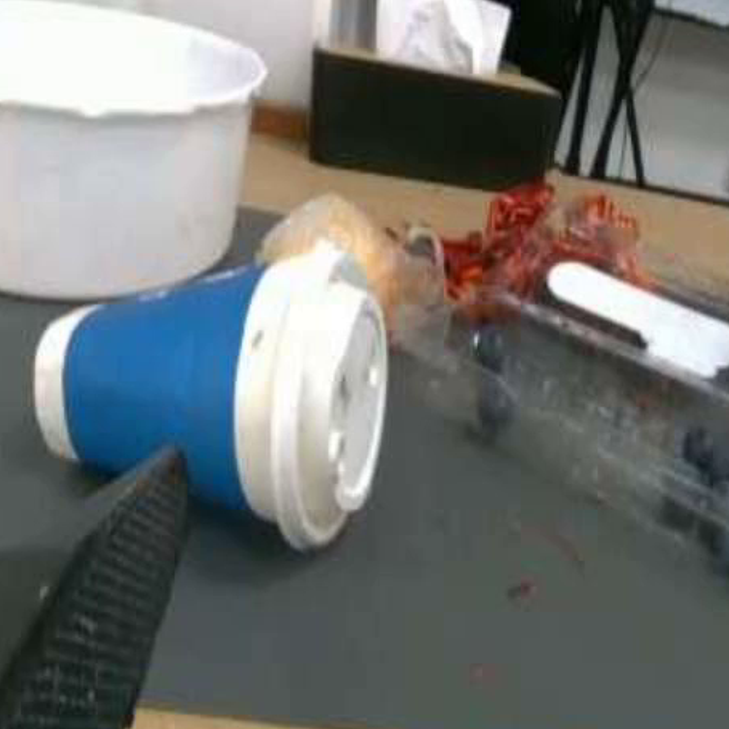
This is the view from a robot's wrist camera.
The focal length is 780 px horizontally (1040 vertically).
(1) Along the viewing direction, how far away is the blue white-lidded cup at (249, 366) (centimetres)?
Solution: 26.2 centimetres
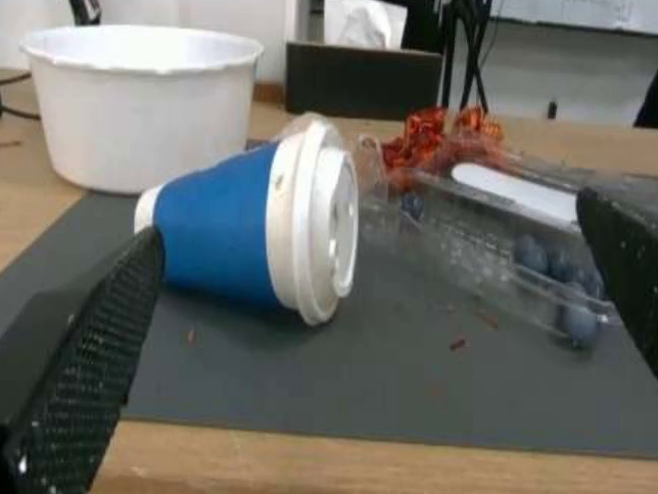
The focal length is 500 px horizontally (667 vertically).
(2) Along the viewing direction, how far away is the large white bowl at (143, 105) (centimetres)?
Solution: 40.2 centimetres
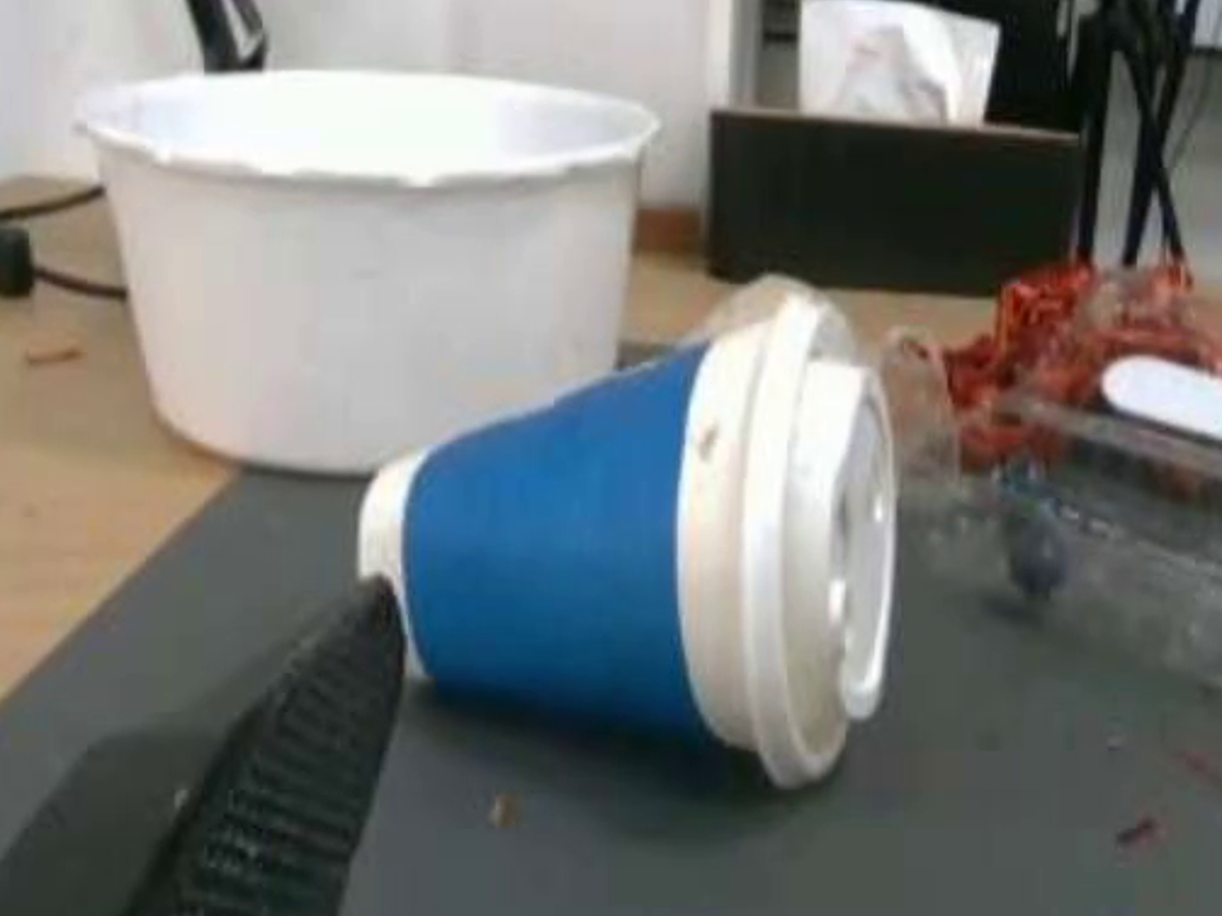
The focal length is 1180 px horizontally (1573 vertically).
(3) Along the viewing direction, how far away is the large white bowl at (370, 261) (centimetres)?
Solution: 39.8 centimetres
